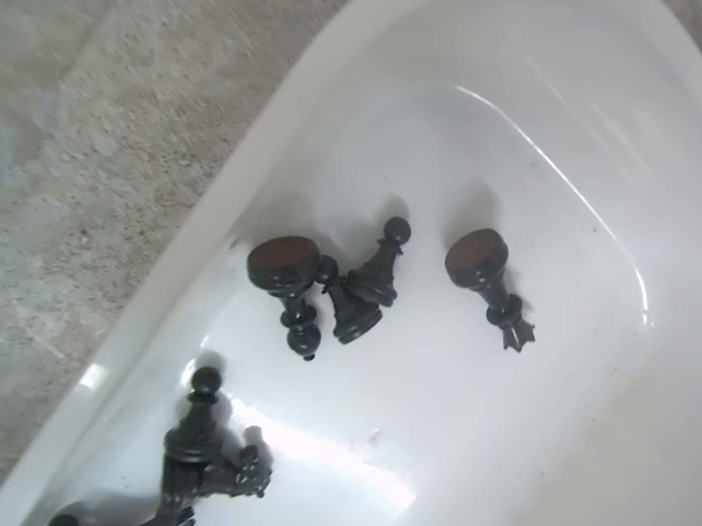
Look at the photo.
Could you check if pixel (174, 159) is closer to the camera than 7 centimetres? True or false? false
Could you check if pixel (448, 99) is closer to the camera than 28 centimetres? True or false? true
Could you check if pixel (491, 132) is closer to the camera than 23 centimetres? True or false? true
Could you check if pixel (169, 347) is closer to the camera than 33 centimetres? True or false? true
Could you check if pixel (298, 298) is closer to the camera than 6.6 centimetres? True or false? false
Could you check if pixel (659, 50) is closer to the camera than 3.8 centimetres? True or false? false
